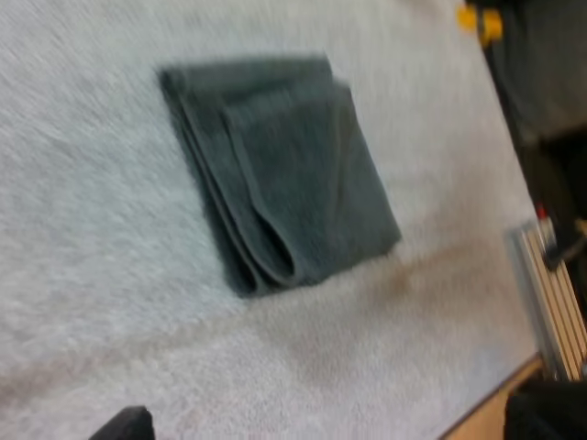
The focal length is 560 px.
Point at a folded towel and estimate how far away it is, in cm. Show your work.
Pixel: (285, 183)
Edges: (243, 59), (335, 273)
Size in pixels = sqrt((335 - 243)**2 + (273 - 59)**2) = 233 px
Physical size ~ 14.3 cm
Distance from the camera = focal length * physical size / size in pixels = 560 * 14.3 / 233 = 34.4 cm
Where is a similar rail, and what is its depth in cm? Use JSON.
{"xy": [550, 293], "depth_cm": 52.8}
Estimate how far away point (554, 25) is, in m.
1.091
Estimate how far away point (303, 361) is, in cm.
32.3
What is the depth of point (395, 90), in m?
0.450
